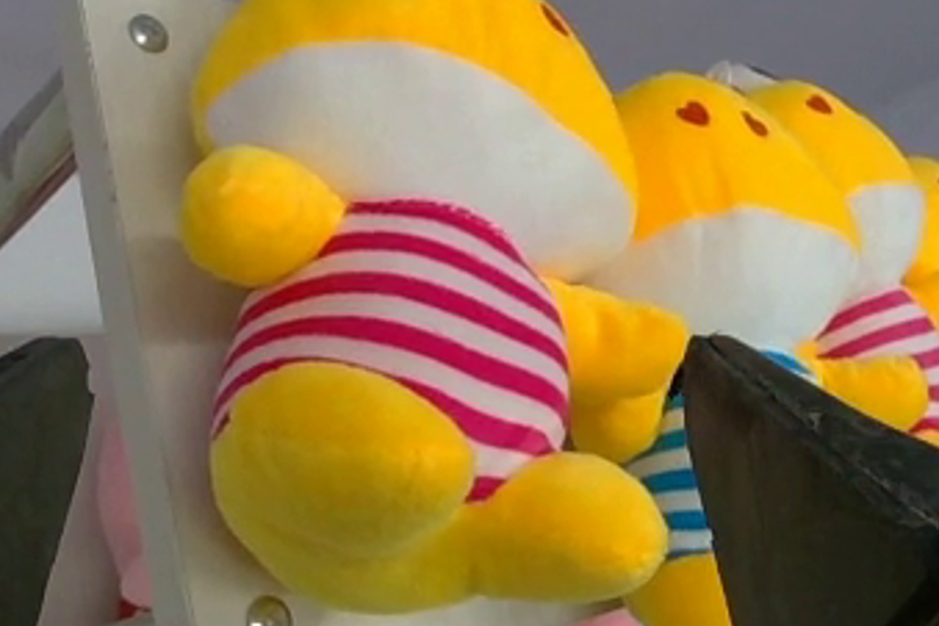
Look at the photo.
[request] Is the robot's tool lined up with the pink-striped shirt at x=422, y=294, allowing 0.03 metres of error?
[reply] No.
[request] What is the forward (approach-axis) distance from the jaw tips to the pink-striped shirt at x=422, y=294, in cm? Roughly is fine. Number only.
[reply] 6
